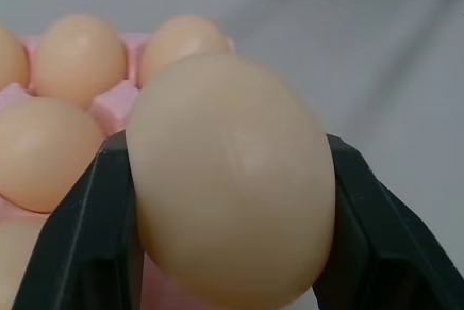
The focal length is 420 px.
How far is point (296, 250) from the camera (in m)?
0.07
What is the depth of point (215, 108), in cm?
7.1
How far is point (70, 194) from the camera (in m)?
0.07
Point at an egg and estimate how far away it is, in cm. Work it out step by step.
Location: (232, 160)
Endpoints: (137, 197), (332, 169)
Span in pixels = √((332 − 137)² + (197 − 169)²) = 197 px
Actual span ≈ 3.4 cm
Depth = focal length × actual span / span in pixels = 420 × 3.4 / 197 = 7.2 cm
